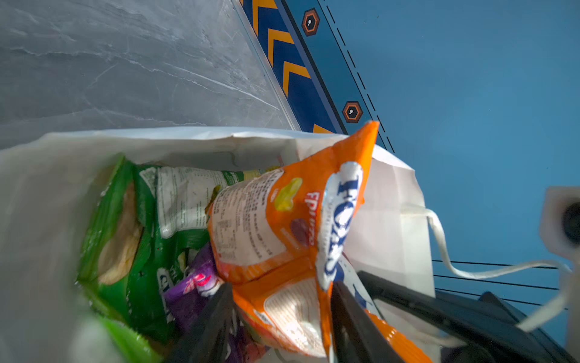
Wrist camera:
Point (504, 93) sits 280 mm from the camera.
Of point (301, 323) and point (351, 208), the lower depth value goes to point (351, 208).
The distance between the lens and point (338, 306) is 84 mm.
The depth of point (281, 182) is 105 mm.
